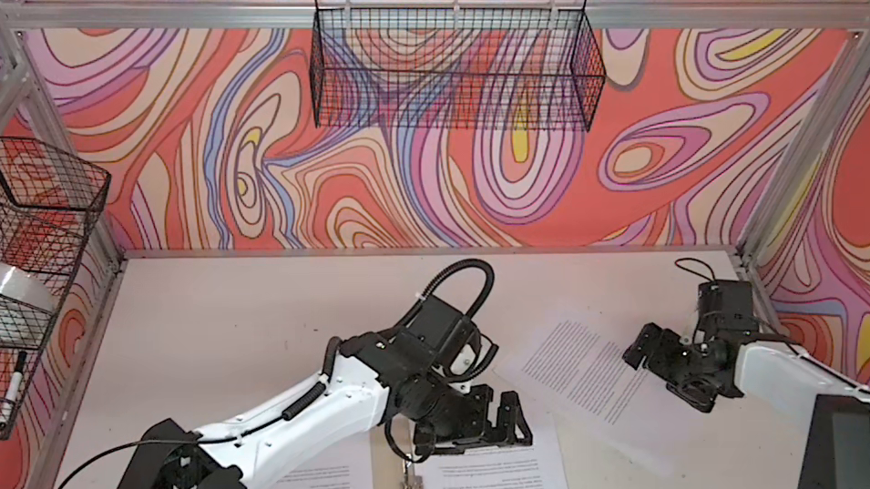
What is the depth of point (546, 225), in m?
1.24
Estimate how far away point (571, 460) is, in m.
0.96
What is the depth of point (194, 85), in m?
1.02
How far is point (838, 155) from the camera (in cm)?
104.5
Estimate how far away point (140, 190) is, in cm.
116.3
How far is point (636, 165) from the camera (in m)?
1.15
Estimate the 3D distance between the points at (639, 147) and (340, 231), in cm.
54.4
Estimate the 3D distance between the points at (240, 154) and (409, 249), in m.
0.35
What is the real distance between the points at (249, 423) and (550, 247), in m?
0.87
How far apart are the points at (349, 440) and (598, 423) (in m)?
0.55
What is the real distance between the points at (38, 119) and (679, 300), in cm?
109.8
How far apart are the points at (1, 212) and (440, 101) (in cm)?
63.7
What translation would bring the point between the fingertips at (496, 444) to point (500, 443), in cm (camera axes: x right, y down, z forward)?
-0.8, -2.1, -9.7
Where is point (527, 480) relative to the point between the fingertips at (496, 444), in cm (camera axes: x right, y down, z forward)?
5.9, 6.9, 10.1
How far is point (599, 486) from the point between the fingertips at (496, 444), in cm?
20.6
